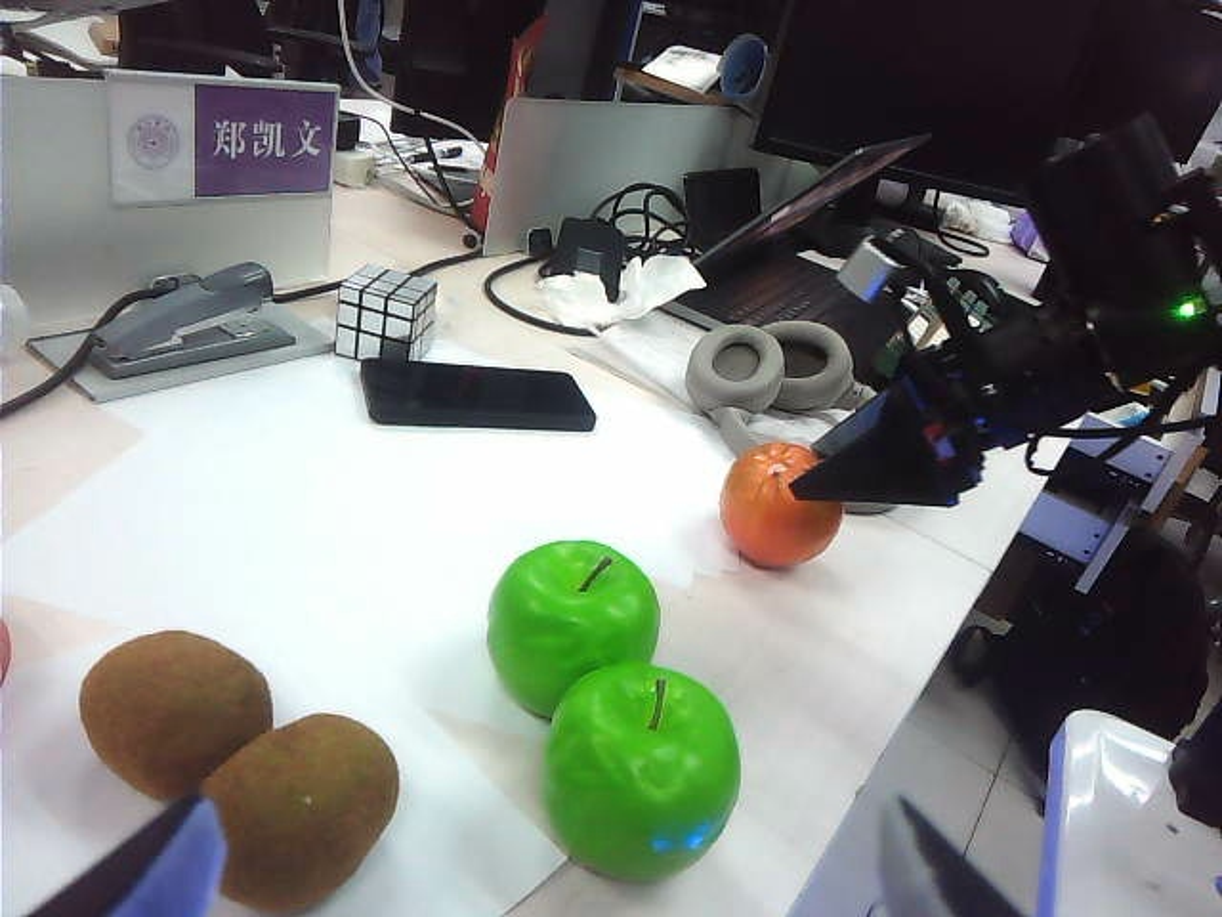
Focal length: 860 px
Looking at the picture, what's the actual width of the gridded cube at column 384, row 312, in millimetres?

72 mm

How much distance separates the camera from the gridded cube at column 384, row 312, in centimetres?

64.6 cm

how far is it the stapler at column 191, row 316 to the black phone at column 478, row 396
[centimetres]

19.7 cm

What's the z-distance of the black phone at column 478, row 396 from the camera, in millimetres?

638 mm

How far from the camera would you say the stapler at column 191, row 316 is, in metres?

0.586 m

